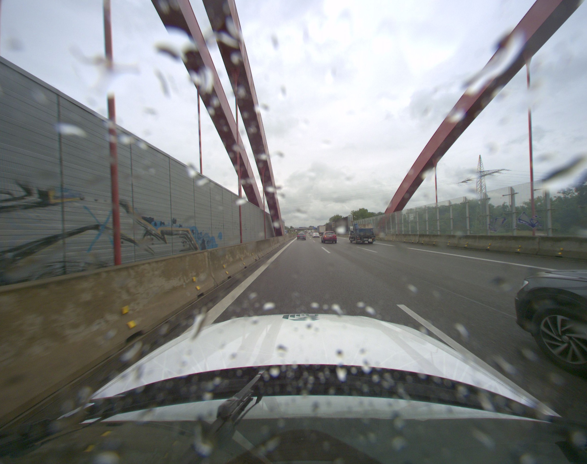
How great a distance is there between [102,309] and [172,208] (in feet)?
23.0

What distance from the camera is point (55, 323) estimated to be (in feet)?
7.30

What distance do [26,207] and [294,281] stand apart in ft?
19.6

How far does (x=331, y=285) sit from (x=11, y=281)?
6.47 metres

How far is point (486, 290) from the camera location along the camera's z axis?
18.2 feet

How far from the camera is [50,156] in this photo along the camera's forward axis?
179 inches

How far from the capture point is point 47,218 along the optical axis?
14.5 feet

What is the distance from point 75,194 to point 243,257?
5.45m

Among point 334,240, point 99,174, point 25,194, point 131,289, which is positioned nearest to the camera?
point 131,289

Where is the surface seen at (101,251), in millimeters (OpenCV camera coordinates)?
(-5047, 530, 5645)

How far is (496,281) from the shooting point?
6.45 m

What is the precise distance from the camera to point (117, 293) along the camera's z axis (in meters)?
2.98

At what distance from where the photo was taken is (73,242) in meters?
4.96

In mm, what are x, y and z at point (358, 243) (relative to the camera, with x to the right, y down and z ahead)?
(7260, 1497, 26062)

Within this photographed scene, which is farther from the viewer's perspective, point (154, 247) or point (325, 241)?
point (325, 241)

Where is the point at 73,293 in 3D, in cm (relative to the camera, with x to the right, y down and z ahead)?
(-246, 68, 242)

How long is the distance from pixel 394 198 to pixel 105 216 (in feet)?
114

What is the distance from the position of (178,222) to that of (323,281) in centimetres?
662

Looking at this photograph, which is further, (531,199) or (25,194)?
(531,199)

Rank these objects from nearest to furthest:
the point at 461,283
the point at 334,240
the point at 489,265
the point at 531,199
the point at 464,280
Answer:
the point at 461,283 < the point at 464,280 < the point at 489,265 < the point at 531,199 < the point at 334,240

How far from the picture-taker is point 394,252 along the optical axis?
15111mm

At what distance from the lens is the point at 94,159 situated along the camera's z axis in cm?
556

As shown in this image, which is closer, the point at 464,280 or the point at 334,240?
the point at 464,280
